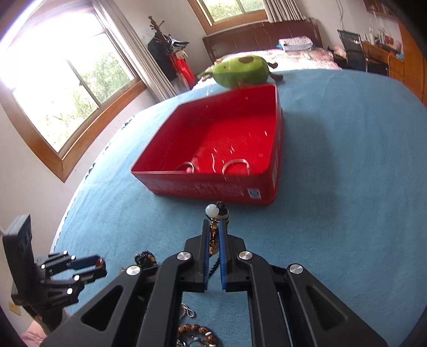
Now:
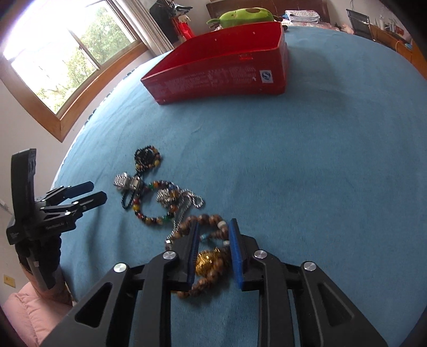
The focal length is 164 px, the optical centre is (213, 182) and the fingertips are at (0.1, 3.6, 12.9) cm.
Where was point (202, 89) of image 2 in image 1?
[191, 194]
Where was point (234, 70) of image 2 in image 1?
[221, 186]
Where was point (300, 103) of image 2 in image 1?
[287, 221]
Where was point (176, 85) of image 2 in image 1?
[165, 185]
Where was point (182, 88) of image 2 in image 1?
[172, 188]
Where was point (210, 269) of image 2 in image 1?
out of view
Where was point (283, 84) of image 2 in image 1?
[272, 195]
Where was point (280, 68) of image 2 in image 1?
[270, 185]
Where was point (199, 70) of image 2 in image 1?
[186, 180]
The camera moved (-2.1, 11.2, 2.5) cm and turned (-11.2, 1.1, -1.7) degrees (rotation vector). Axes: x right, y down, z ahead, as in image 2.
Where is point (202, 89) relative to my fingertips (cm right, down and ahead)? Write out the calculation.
Match in image 1: (191, 194)
Lens distortion: too large to triangulate
Depth ≈ 22.5 cm
Right of the camera ≈ -1.6 cm
Down from the camera ≈ -14.4 cm
From the fingertips = (right, down, depth) − fingertips = (-1.6, -14.4, 22.5) − (0.1, 3.6, 12.9) = (-1.7, -18.0, 9.6) cm
Is that point where the fingertips would close? no
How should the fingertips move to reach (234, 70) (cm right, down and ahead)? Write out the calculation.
Match in image 1: (221, 186)
Lens distortion: too large to triangulate
Depth ≈ 17.6 cm
Right of the camera ≈ 2.7 cm
Down from the camera ≈ -14.6 cm
From the fingertips = (right, down, depth) − fingertips = (2.7, -14.6, 17.6) − (0.1, 3.6, 12.9) = (2.6, -18.2, 4.7) cm
Is that point where the fingertips would close? no
